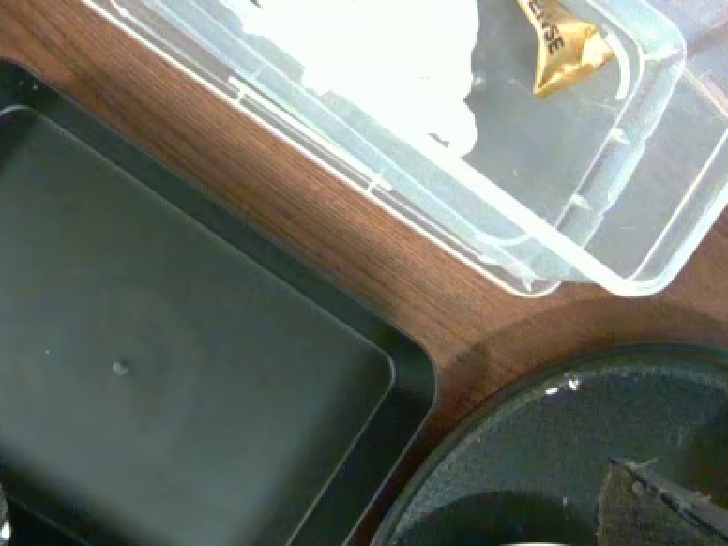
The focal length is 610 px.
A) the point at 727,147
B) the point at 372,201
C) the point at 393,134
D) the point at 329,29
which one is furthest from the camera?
the point at 372,201

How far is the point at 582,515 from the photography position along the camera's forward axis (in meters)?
0.36

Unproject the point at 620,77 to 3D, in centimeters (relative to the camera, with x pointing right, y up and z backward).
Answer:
(15.1, 11.6, -37.6)

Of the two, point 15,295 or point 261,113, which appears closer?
point 15,295

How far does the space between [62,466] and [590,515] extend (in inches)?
11.47

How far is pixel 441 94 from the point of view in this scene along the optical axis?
12.89 inches

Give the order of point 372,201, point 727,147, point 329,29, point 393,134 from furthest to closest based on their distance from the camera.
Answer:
1. point 372,201
2. point 329,29
3. point 727,147
4. point 393,134

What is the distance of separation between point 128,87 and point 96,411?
169mm

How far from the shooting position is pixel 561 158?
36.6 centimetres

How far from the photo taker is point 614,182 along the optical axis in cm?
36.0

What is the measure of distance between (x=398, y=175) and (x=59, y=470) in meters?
0.23

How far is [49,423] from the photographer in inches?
11.45

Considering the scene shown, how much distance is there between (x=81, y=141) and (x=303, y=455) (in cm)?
19.9

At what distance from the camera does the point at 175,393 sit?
30.6 centimetres

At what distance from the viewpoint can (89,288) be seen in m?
0.30

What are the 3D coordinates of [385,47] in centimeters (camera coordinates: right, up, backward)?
(1.0, 11.6, -31.6)

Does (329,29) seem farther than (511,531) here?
No

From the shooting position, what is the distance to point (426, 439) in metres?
0.34

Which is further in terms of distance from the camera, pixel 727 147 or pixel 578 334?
pixel 578 334

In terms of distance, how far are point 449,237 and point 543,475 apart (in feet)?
0.48

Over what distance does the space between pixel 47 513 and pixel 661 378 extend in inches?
13.69

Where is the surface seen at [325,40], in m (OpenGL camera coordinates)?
(-0.020, 0.116, -0.305)

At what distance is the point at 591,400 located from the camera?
363mm
